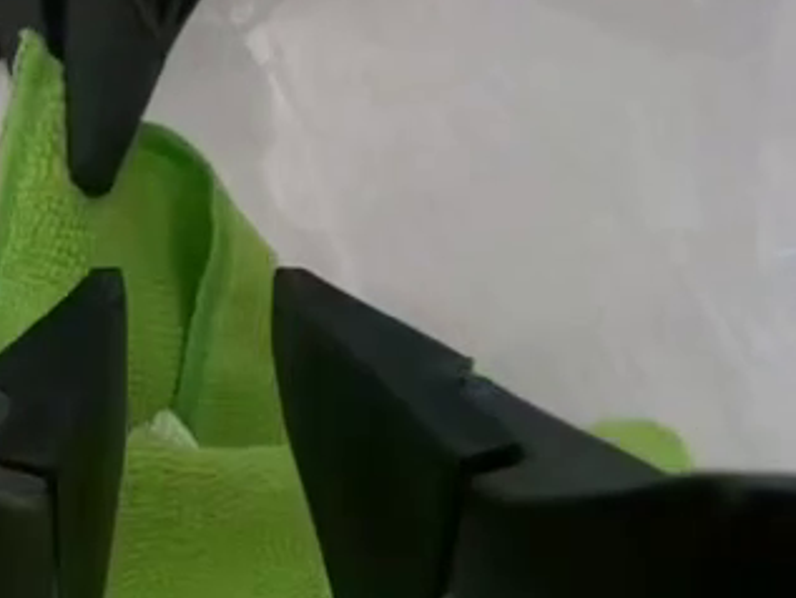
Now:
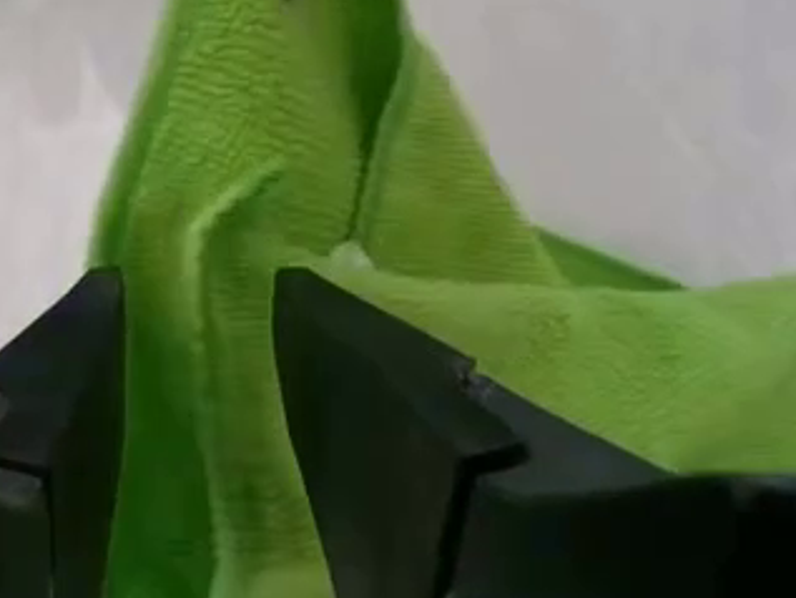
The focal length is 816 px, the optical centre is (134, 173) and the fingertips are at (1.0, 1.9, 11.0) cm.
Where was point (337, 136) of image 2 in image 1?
[157, 310]
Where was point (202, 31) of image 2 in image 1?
[16, 232]
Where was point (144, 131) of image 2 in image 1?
out of view
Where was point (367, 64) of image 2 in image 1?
[188, 241]
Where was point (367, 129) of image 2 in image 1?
[188, 301]
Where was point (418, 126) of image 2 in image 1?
[235, 297]
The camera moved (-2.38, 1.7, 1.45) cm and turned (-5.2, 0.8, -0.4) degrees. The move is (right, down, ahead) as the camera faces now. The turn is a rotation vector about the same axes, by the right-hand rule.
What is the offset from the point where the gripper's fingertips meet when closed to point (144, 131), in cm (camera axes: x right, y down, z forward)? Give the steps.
Same point in image 1: out of view, so can't triangulate
Depth: about 12.5 cm
Right of the camera = (x - centre x) * depth / focal length = (144 - 134) * 12.5 / 816 = 0.2 cm
Down from the camera = (y - centre y) * depth / focal length = (131 - 173) * 12.5 / 816 = -0.6 cm
From the fingertips = (right, down, depth) - fingertips = (0.2, -0.6, 12.5) - (1.0, 1.9, 11.0) = (-0.8, -2.5, 1.5) cm
Between the fingers? no
